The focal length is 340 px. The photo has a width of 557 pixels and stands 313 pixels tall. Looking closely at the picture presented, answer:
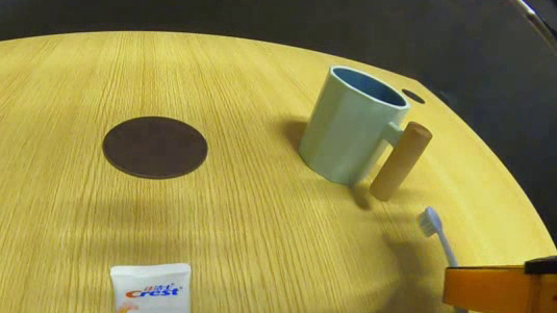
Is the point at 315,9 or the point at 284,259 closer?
the point at 284,259

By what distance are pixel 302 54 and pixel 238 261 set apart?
0.557m

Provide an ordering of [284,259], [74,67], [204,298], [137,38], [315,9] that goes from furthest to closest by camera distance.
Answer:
[315,9]
[137,38]
[74,67]
[284,259]
[204,298]

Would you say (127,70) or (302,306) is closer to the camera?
(302,306)

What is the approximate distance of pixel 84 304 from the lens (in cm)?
16.1

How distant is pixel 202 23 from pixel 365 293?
599 mm

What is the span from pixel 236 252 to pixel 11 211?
0.604 feet

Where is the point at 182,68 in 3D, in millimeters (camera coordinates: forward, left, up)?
(470, 129, 153)

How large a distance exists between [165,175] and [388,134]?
21.2cm

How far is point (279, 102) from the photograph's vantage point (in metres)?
0.458

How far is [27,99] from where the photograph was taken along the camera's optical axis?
322 millimetres

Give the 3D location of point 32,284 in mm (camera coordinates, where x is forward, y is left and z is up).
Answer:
(156, 156, -91)

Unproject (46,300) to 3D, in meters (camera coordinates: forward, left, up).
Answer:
(0.151, 0.142, -0.100)

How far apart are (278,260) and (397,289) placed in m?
0.118

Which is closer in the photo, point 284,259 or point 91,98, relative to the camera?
point 284,259

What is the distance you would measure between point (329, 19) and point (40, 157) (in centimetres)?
64.6

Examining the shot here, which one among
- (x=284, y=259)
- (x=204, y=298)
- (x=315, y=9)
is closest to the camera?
(x=204, y=298)

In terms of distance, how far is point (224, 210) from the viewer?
26.7cm

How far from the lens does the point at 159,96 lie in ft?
1.268

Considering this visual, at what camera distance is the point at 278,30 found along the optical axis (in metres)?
0.672

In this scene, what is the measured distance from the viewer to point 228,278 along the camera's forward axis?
217 mm

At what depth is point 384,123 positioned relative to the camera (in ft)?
0.990

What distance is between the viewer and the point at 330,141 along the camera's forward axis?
32.1 cm
